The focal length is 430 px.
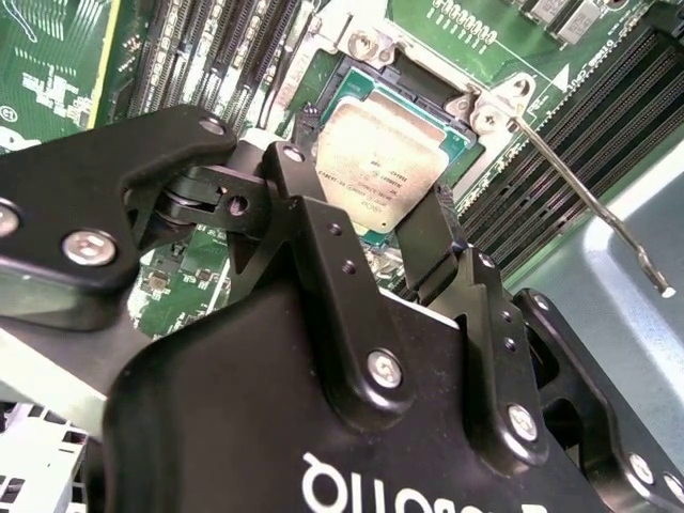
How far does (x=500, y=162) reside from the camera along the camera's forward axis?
14.9 centimetres

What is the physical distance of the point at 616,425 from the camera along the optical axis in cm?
9.1

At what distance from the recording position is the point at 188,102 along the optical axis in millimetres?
131

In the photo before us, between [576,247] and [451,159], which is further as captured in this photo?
[576,247]

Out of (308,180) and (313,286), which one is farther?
(308,180)

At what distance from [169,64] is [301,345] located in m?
0.097

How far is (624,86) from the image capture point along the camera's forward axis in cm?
13.1

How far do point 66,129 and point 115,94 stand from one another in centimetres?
4.2

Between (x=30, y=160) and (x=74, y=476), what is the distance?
207 millimetres

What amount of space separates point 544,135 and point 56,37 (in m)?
0.155

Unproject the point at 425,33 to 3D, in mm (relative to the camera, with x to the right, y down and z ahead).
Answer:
(25, -64, 121)

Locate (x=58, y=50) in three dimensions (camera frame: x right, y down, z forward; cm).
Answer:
(-8.3, -6.0, 12.3)

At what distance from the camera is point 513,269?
0.181 meters

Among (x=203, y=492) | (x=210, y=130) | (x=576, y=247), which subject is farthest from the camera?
(x=576, y=247)

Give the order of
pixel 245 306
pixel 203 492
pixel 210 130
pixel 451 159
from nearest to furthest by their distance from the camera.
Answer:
pixel 203 492
pixel 245 306
pixel 210 130
pixel 451 159

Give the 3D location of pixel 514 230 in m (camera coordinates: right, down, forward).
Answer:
(0.069, -0.010, 0.168)

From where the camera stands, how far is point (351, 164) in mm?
141

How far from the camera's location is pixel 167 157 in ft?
0.294

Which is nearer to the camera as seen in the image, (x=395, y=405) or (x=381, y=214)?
(x=395, y=405)

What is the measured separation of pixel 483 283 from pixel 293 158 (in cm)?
6.1

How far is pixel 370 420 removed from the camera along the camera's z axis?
2.51 inches

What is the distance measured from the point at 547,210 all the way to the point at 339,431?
0.438ft

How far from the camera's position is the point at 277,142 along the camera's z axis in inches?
4.69
